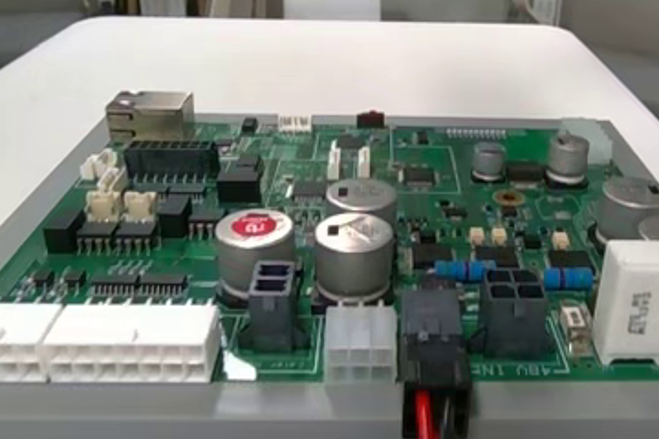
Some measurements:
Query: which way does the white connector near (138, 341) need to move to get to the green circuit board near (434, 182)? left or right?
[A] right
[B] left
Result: [A]
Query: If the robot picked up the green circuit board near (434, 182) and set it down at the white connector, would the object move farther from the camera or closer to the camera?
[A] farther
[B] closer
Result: [B]
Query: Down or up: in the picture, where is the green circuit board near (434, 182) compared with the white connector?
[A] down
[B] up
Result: [B]
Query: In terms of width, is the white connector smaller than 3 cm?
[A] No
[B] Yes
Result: [B]
